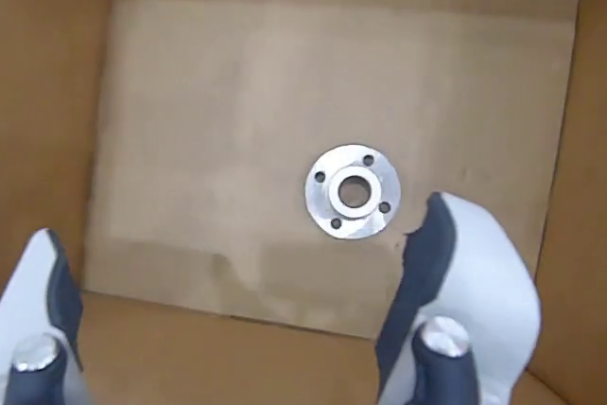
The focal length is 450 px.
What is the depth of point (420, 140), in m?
0.269
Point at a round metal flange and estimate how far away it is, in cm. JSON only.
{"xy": [351, 188], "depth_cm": 27.8}
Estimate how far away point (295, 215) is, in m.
0.287
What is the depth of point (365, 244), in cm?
28.0
